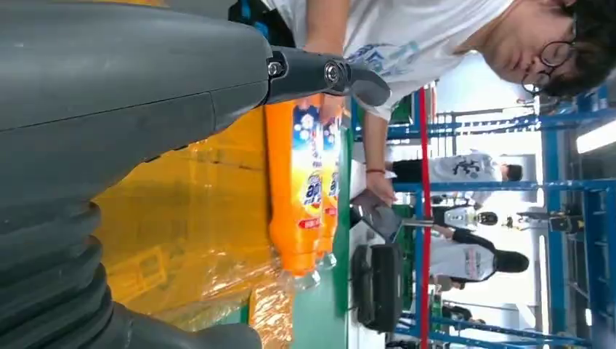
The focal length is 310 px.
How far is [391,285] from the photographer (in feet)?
2.885

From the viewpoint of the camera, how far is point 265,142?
1.401 feet

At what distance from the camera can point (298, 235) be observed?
1.360 feet

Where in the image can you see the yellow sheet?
(181,218)

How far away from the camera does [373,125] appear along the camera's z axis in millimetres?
946
